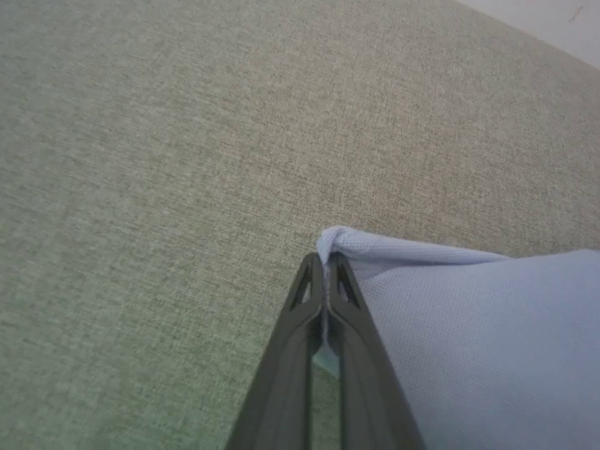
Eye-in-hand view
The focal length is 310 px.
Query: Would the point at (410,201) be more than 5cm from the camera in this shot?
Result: Yes
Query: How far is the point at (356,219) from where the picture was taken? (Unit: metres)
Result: 0.126m
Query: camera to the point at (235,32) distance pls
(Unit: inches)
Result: 6.8in
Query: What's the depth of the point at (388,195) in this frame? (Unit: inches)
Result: 5.2in
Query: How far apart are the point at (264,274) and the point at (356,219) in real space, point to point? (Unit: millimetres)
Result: 43mm
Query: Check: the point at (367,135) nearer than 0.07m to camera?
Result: No
